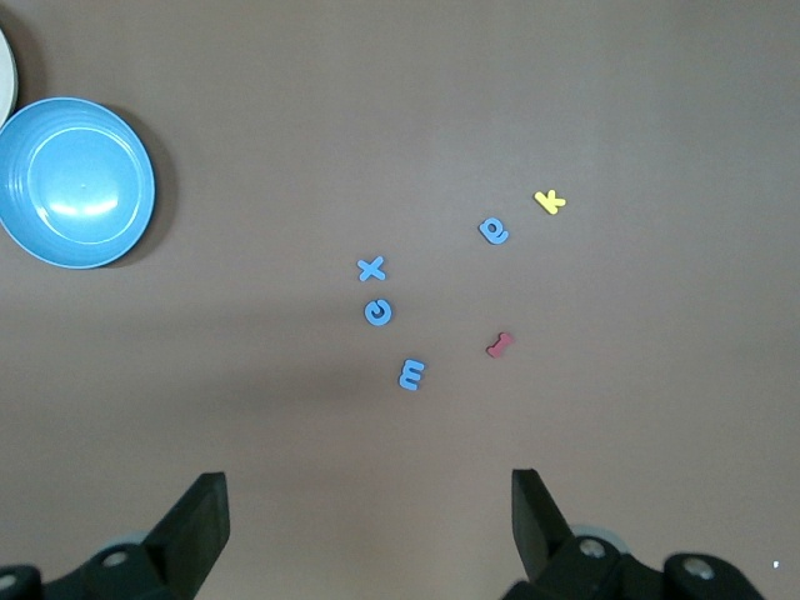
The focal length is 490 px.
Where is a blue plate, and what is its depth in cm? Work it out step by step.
Location: (76, 169)
Endpoints: (77, 99), (77, 268)
Apparent size = 268 - 99 = 169 px
Physical size ≈ 19.6 cm
Depth = focal length * physical size / apparent size = 490 * 19.6 / 169 = 56.8 cm
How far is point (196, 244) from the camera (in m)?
0.596
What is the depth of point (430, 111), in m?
0.569
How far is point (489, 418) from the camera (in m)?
0.615
